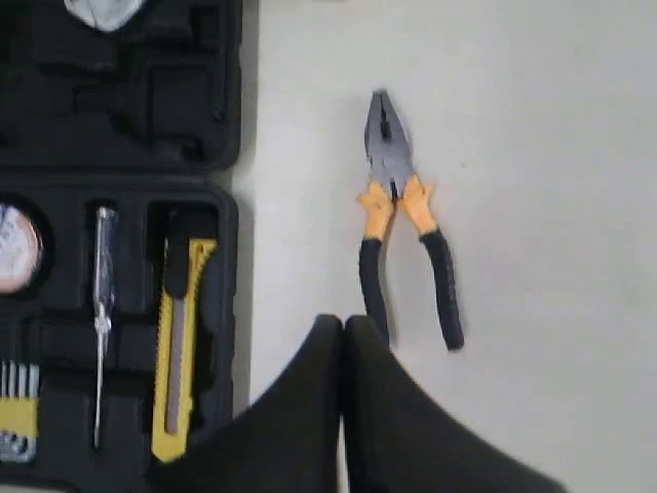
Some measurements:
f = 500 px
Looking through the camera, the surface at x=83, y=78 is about 32.0 centimeters away.
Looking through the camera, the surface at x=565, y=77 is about 30.0 centimeters away.
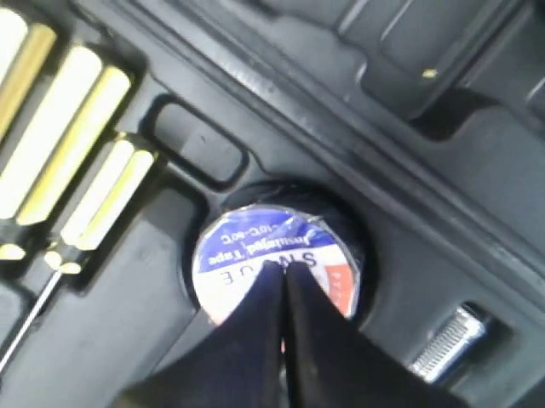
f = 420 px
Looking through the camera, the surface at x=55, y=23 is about 12.9 centimeters away.
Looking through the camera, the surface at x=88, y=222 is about 13.4 centimeters away.
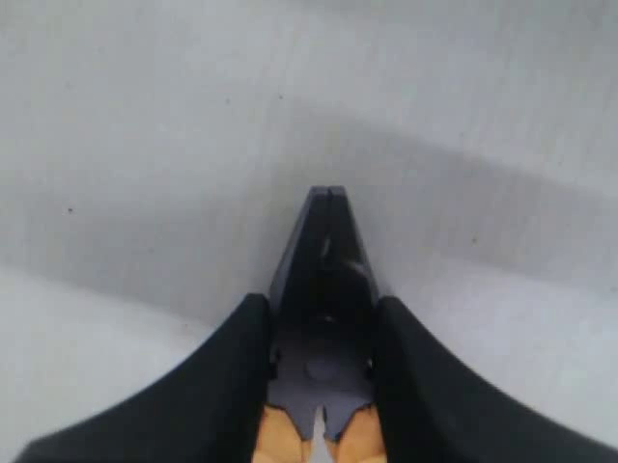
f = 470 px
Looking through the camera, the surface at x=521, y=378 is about 12.5 centimeters away.
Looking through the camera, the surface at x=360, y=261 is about 10.4 centimeters away.
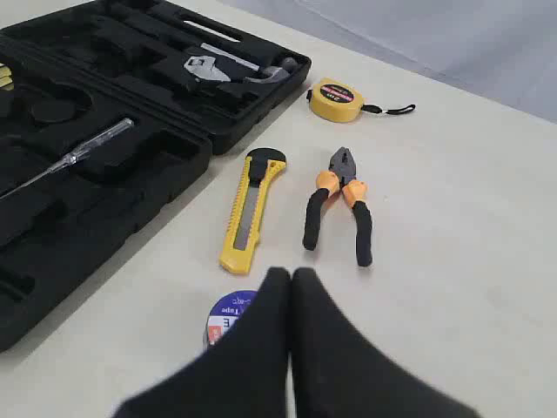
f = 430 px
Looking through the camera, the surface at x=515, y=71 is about 94.1 centimeters away.
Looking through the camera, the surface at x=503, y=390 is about 28.2 centimeters away.
